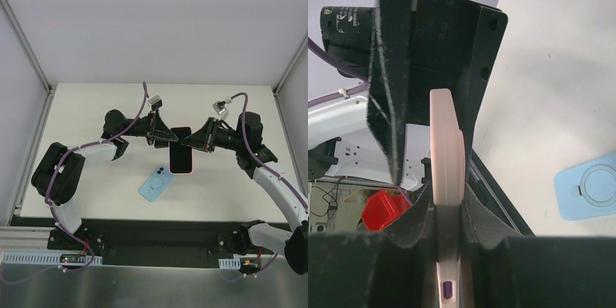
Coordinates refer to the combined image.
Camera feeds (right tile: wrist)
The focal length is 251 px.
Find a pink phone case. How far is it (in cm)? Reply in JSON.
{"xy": [446, 160], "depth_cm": 9.9}
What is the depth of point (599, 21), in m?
0.379
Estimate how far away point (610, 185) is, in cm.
32.0
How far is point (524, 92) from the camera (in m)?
0.511
